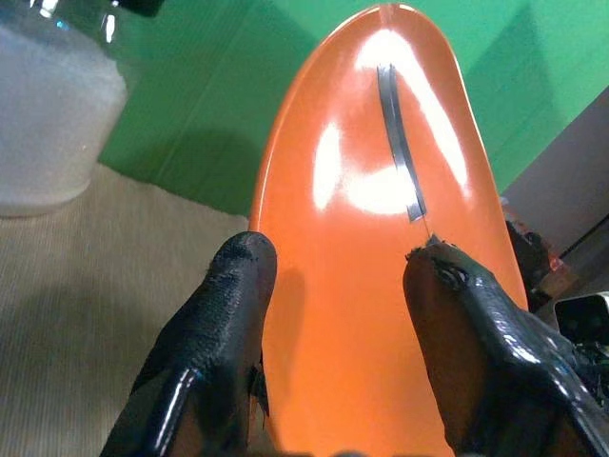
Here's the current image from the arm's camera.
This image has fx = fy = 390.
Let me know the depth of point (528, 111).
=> about 51 cm
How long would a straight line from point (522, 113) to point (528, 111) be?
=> about 1 cm
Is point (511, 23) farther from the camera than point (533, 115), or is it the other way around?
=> point (533, 115)
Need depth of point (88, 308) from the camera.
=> about 22 cm
